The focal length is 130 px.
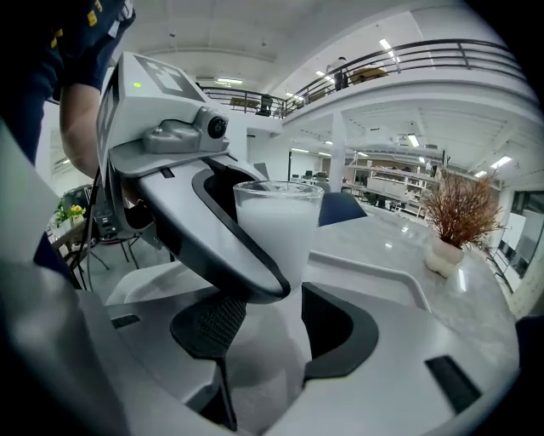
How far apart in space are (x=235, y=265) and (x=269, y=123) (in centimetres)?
505.9

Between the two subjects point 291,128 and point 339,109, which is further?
point 291,128

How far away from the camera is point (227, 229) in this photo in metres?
0.079

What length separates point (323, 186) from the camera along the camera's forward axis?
1.784m

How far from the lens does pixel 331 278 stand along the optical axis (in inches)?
7.57

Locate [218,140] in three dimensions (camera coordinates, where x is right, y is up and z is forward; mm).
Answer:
(-54, 78, 110)

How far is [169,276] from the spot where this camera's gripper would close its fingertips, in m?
0.190

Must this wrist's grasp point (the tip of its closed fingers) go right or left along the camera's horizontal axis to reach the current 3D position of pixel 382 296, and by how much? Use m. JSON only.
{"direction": "right", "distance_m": 0.175}

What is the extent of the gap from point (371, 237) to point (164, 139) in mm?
502

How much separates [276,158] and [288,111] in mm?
1964

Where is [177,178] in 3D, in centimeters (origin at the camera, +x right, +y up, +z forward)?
(-6.8, 2.9, 7.7)

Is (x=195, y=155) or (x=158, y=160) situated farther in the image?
(x=195, y=155)

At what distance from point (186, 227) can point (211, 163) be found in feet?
0.251

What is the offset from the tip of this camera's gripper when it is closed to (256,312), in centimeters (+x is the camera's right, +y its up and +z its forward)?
(-1.4, -6.7, 3.8)

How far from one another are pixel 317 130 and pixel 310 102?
113.8 centimetres

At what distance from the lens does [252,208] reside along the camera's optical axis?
3.19 inches

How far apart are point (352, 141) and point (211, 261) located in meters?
5.835

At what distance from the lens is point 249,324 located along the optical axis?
0.422 ft

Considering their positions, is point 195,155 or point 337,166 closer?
point 195,155

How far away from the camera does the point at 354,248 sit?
0.297 m

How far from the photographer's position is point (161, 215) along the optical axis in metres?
0.063

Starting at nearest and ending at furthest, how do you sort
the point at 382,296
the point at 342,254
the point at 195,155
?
the point at 195,155 < the point at 382,296 < the point at 342,254

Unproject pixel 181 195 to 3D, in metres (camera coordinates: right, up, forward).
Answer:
(-0.059, 0.016, 0.072)

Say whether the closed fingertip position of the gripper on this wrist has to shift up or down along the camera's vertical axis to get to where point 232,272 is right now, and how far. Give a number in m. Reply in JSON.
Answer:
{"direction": "up", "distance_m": 0.023}

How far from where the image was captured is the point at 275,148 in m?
5.045

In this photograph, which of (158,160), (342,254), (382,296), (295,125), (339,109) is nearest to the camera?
(158,160)

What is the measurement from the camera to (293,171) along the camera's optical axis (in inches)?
209.88
